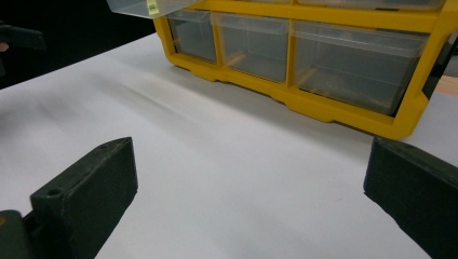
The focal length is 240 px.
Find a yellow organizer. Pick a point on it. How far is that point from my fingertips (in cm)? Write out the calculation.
Where the fingertips would meet: at (247, 143), depth ≈ 11.2 cm
Yellow organizer: at (326, 56), depth ≈ 24.6 cm
Ahead = object depth − fingertip depth = 24.6 − 11.2 = 13.4 cm
Right of the fingertips ≈ 9.4 cm
Down from the fingertips ≈ -8.3 cm
Distance = √(ahead² + right² + down²) = √(13.4² + 9.4² + (-8.3)²) = 18.4 cm
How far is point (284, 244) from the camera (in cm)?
17.2
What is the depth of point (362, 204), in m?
0.189
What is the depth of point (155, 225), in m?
0.197
